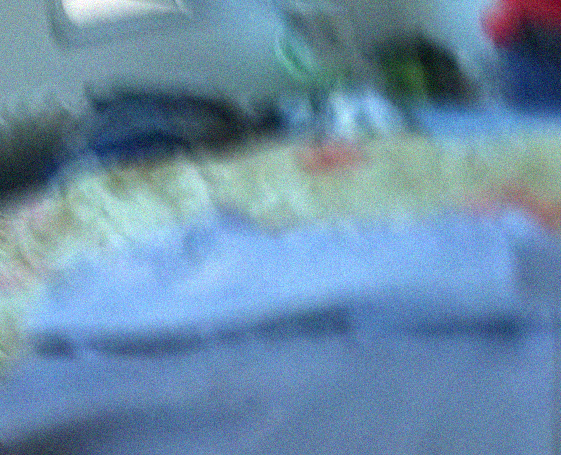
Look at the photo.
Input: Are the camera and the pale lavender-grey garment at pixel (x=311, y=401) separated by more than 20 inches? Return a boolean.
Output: false
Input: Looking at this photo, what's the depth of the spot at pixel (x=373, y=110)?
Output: 39.1 inches
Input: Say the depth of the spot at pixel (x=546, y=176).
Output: 22.1 inches
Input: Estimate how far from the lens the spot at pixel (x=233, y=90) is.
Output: 99.1 inches
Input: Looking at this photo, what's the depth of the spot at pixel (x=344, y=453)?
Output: 8.4 inches
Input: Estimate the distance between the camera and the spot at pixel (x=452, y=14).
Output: 105.4 inches
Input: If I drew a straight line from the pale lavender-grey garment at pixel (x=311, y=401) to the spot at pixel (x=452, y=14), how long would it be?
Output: 109.5 inches
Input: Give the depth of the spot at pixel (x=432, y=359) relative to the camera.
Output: 10.5 inches
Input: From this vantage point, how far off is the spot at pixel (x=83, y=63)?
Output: 87.6 inches
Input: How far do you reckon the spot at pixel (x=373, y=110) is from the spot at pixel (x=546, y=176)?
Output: 18.3 inches
